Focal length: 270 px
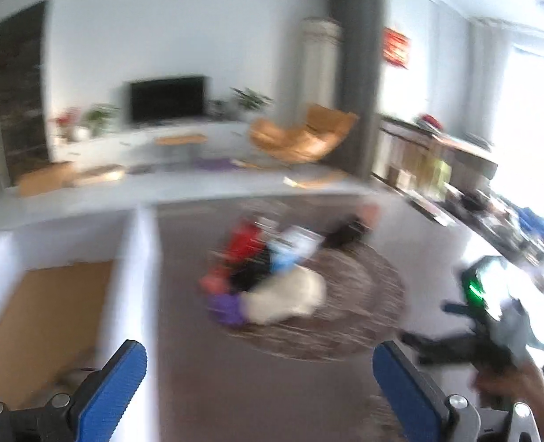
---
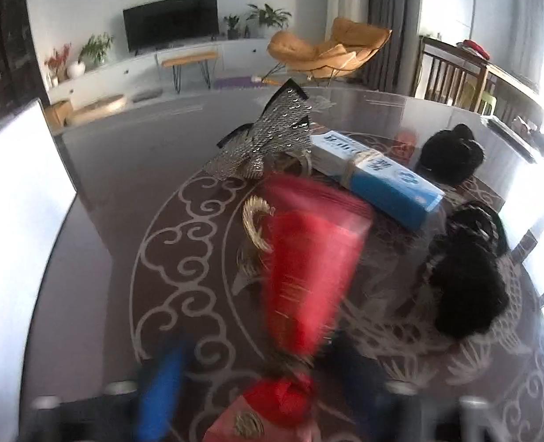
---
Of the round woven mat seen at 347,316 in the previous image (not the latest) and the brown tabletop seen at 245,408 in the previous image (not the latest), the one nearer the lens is the brown tabletop.
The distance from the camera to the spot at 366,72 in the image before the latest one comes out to 247 centimeters.
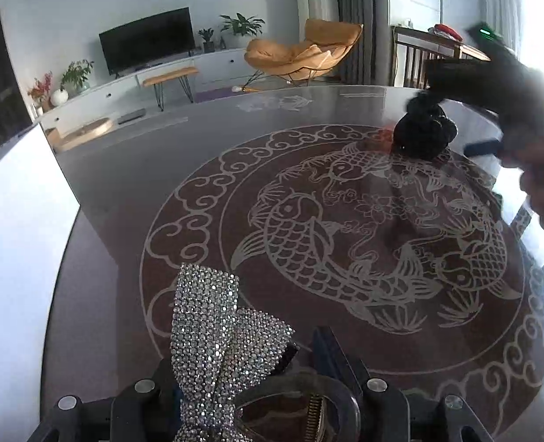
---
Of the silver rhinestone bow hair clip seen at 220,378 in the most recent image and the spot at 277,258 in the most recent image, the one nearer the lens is the silver rhinestone bow hair clip seen at 220,378 in the most recent image.
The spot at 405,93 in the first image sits 258 centimeters from the camera.
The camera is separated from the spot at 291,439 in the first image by 21 centimeters.
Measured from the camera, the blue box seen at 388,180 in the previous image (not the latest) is 20 centimeters away.
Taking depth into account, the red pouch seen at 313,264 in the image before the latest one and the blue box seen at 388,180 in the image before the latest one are 15 centimeters apart.
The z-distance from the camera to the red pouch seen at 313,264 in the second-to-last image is 8 centimeters.
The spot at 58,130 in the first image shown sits 236 centimeters from the camera.
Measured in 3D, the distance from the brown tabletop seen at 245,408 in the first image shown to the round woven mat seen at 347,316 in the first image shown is 21 centimeters.
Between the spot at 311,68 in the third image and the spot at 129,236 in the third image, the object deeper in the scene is the spot at 311,68 in the third image.
